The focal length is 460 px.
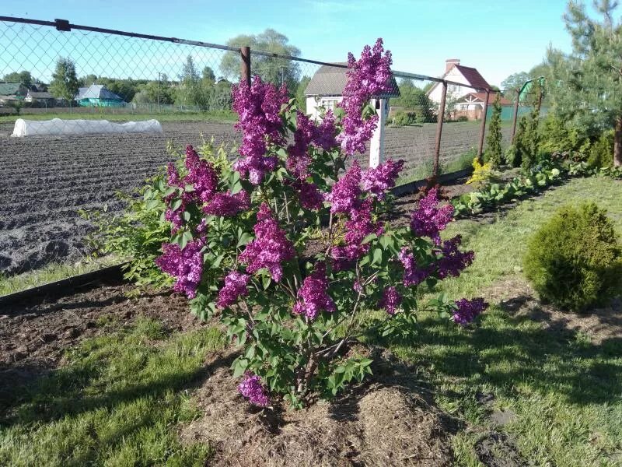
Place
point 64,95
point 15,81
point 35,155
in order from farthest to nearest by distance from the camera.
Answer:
point 64,95, point 35,155, point 15,81

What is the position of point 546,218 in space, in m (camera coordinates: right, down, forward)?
(3.66, -0.24, 7.07)

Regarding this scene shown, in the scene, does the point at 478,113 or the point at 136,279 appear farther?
the point at 478,113

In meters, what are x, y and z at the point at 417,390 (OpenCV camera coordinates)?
(0.63, 0.93, 2.71)

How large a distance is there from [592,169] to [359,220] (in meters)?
12.1

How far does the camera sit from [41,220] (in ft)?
23.7

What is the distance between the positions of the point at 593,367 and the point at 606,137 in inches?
437

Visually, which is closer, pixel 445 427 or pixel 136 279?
pixel 445 427

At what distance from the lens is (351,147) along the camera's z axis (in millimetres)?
2201

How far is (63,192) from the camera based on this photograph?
9734 mm

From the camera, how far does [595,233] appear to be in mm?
4027

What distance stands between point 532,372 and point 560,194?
7.11 m

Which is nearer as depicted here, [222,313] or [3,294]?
[222,313]

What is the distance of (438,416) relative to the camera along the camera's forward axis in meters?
2.45

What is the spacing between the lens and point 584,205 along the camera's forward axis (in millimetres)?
4156

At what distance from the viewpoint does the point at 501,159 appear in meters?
12.6

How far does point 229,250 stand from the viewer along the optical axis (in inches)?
96.8

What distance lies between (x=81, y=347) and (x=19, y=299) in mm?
979

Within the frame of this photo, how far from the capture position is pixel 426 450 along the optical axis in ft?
7.19

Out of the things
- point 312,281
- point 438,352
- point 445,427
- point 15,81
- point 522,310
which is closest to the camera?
point 312,281

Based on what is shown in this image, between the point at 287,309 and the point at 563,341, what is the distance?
2654 mm

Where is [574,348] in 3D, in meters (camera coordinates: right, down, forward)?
(2.06, 0.89, 3.55)

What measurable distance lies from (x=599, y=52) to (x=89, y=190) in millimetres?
12454
